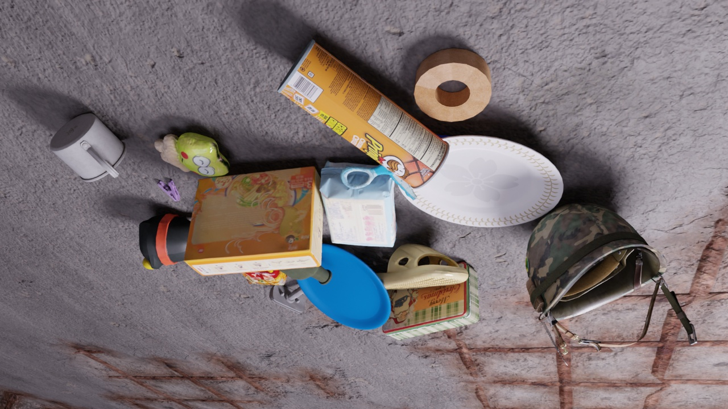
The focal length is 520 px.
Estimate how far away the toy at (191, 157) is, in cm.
80.5
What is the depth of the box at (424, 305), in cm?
103.5
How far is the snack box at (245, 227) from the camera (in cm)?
81.0
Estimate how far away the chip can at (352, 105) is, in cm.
65.3
